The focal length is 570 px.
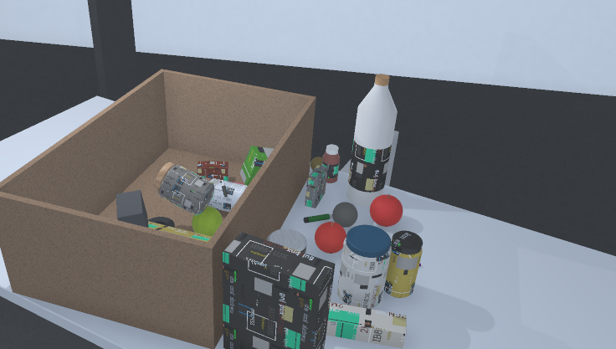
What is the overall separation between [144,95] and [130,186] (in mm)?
217

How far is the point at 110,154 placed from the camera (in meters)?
1.249

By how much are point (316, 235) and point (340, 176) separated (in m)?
0.320

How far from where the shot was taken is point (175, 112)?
1.460m

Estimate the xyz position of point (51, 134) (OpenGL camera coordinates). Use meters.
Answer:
(-0.699, 0.109, -1.545)

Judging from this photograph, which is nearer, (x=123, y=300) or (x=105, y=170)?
(x=123, y=300)

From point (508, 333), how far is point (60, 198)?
0.885 meters

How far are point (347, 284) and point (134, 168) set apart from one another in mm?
623

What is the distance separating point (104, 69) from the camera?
2.277 metres

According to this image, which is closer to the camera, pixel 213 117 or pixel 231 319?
pixel 231 319

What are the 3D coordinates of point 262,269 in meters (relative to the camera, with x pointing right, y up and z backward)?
(-0.067, -0.139, -0.836)

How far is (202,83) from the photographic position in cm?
139.6

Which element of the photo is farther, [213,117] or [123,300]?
[213,117]

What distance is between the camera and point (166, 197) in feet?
3.742

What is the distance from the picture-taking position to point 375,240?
3.346 feet

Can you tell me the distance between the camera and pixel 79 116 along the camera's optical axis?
1.644m

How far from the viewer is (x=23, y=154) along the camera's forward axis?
1447mm
